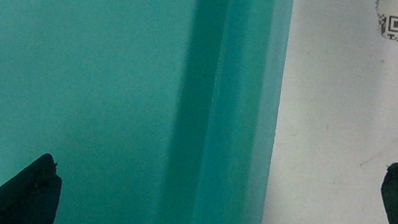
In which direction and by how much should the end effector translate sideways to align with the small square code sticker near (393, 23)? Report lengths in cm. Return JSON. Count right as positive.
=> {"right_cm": 8.9}
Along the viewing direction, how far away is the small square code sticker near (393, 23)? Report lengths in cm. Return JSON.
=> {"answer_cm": 19.0}
